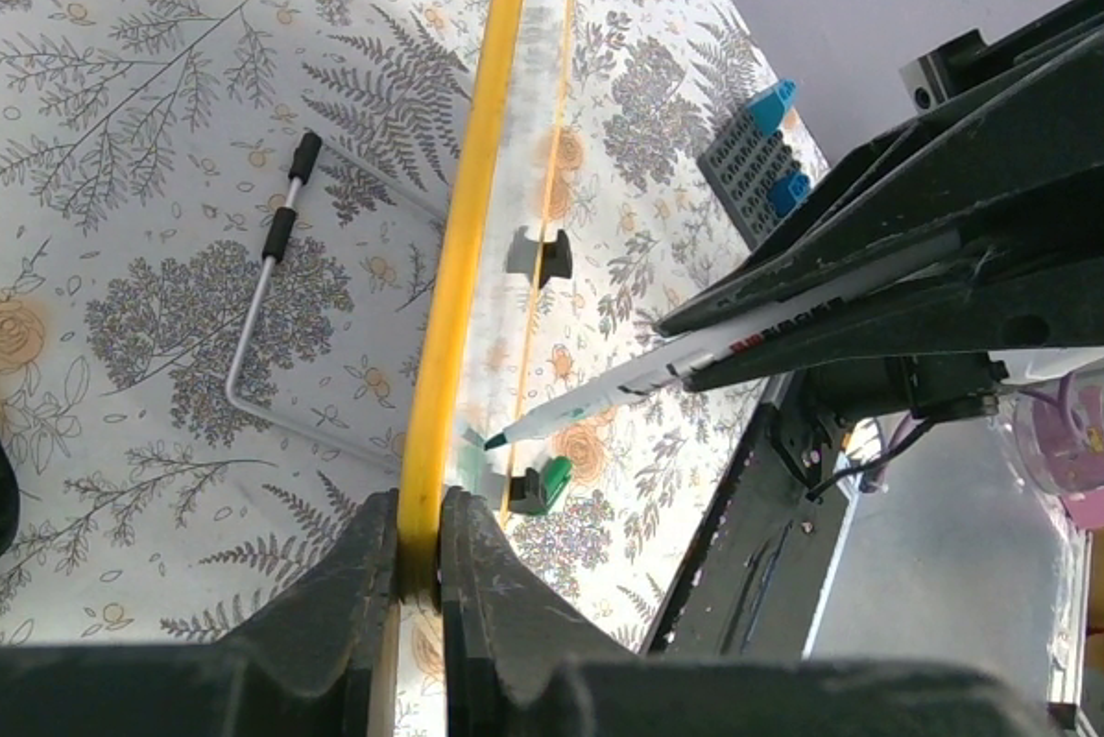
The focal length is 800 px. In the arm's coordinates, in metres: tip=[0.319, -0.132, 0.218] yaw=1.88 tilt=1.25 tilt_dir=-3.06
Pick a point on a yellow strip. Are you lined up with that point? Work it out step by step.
Yellow strip: pixel (429, 431)
Going straight down, the gripper lands at: (134, 589)
Offset right in the picture ≈ -0.018 m, after correcting for the viewing angle (in raw pixels, the point is right of the landing spot)
Offset up in the picture ≈ 0.007 m
Picture right, in the arm's axes = (cos(yaw), sin(yaw)) = (cos(1.88), sin(1.88)) = (-0.304, 0.953)
Picture up, in the arm's axes = (-sin(yaw), cos(yaw)) = (-0.953, -0.304)
Move = offset right · picture right + offset up · picture up = -0.018 · (-0.304, 0.953) + 0.007 · (-0.953, -0.304) = (-0.001, -0.019) m
New position = tip + move = (0.319, -0.132) + (-0.001, -0.019) = (0.318, -0.151) m
Length of the move = √((-0.001)² + (-0.019)²) = 0.019 m
Lined up (within 0.02 m)? 0.019 < 0.02, so yes
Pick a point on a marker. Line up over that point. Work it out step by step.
Marker: pixel (711, 344)
Going straight down, the gripper lands at: (134, 589)
Offset right in the picture ≈ 0.080 m
Offset up in the picture ≈ 0.051 m
Picture right, in the arm's axes = (cos(yaw), sin(yaw)) = (cos(1.88), sin(1.88)) = (-0.304, 0.953)
Picture up, in the arm's axes = (-sin(yaw), cos(yaw)) = (-0.953, -0.304)
Move = offset right · picture right + offset up · picture up = 0.080 · (-0.304, 0.953) + 0.051 · (-0.953, -0.304) = (-0.073, 0.061) m
New position = tip + move = (0.319, -0.132) + (-0.073, 0.061) = (0.246, -0.071) m
Length of the move = √((-0.073)² + 0.061²) = 0.095 m
Lined up already (within 0.02 m)? 0.095 ≥ 0.02, so no
